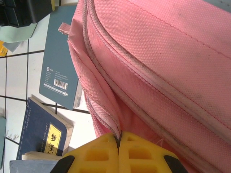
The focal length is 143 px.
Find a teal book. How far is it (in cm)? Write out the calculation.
Position in the image: (60, 54)
Endpoints: (55, 10), (61, 105)
Span in the image = sqrt((61 - 55)**2 + (105 - 10)**2) = 95 px
Actual span ~ 15.3 cm
Distance from the camera = focal length * actual span / span in the image = 143 * 15.3 / 95 = 23.0 cm
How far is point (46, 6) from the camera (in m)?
0.20
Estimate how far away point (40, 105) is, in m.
0.26
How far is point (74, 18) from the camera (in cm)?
14.3
